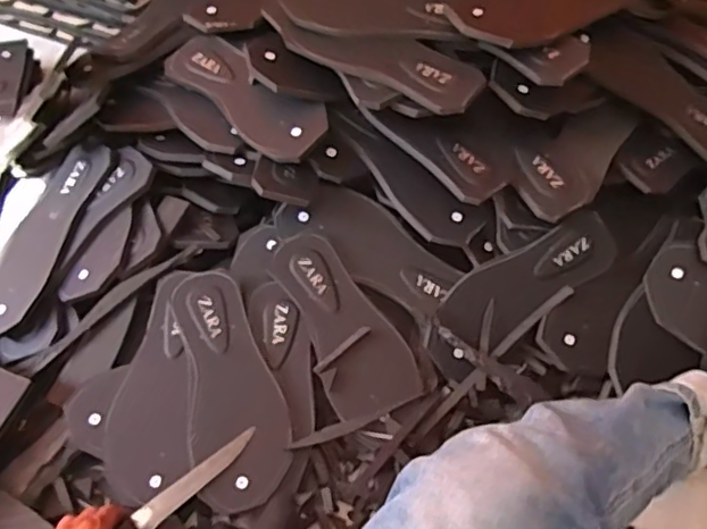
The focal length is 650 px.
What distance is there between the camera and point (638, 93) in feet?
2.55

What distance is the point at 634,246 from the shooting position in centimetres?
78.1

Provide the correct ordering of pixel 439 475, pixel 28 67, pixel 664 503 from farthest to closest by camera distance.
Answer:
pixel 28 67 > pixel 664 503 > pixel 439 475

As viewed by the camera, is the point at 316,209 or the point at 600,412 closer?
the point at 600,412

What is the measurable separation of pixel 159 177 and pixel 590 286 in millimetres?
524

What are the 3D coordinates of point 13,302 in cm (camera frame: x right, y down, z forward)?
(-38.7, 4.3, 73.5)

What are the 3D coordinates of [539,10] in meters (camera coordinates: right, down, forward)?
(0.228, -0.312, 0.793)

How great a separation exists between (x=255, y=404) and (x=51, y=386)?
9.16 inches

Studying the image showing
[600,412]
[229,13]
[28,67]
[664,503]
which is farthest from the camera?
[28,67]

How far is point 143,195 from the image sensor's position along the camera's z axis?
76.6 centimetres

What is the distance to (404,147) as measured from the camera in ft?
2.45

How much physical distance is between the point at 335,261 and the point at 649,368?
37.5 cm

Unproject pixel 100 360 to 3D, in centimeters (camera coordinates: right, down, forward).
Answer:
(-27.5, 10.4, 70.1)

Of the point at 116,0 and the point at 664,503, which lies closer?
the point at 664,503

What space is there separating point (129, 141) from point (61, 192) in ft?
0.33

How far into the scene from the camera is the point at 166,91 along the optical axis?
2.706ft

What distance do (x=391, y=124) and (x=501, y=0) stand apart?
0.23m

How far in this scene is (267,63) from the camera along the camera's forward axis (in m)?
0.76

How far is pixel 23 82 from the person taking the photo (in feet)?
3.41

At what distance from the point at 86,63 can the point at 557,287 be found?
66.5 cm

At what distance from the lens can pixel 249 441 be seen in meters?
0.65

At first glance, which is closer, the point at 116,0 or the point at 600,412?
the point at 600,412

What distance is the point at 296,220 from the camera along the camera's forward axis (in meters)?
0.76
